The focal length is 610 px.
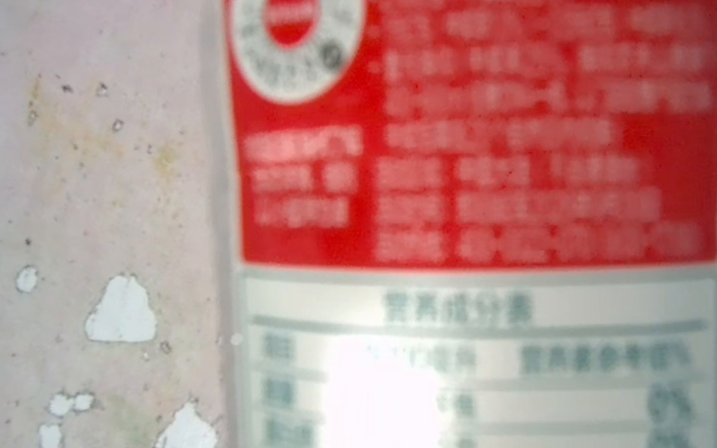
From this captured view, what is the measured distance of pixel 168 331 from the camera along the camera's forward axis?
0.584ft

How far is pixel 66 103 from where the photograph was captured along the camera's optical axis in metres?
0.194

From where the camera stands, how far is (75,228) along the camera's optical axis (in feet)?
0.626

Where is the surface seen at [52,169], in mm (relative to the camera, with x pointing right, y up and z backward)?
(-81, 15, -195)

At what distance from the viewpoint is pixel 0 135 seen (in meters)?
0.202

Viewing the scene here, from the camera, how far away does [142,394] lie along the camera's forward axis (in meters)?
0.181

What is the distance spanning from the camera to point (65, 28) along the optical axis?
194 mm

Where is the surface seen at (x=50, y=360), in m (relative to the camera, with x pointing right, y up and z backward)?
(-0.080, -0.034, -0.193)

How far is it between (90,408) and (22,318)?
0.032 m

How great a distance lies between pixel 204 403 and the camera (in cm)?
17.3

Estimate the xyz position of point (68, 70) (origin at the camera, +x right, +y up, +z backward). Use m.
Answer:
(-0.077, 0.041, -0.194)

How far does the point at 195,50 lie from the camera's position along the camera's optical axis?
177 millimetres

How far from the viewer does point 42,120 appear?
19.7 cm
